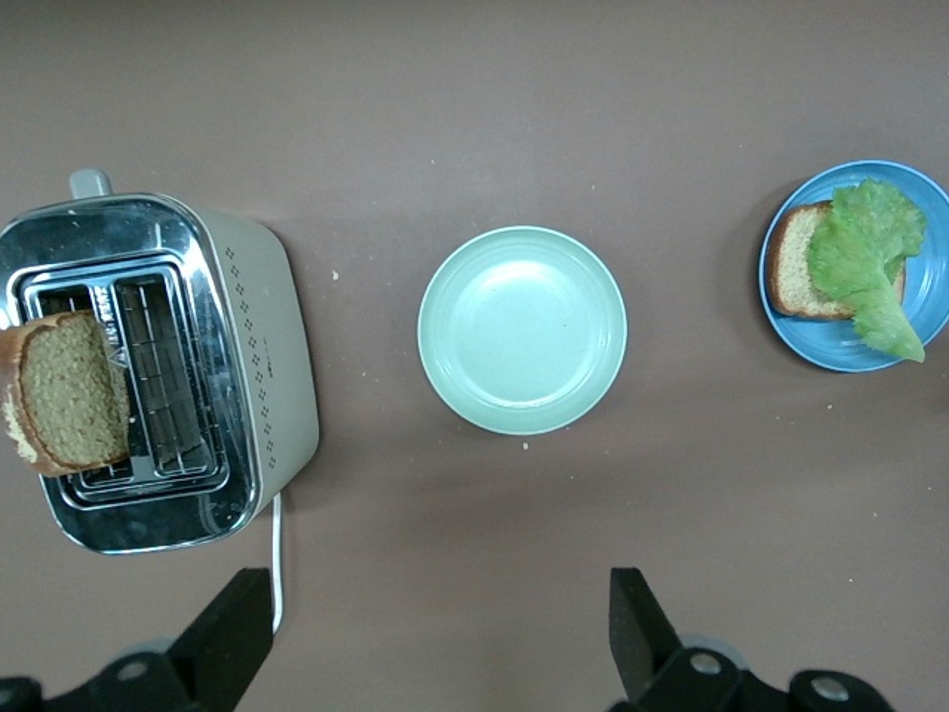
What is the 3D position of the green lettuce leaf relative to the camera, given as x, y, z in cm with axes x right, y down, z forward?
=> (34.6, -11.8, 50.3)
Relative to the camera, what is the 3D location of the toaster? Give three values in cm along the axes x right, y down, z forward.
=> (-19.4, -4.6, 38.2)
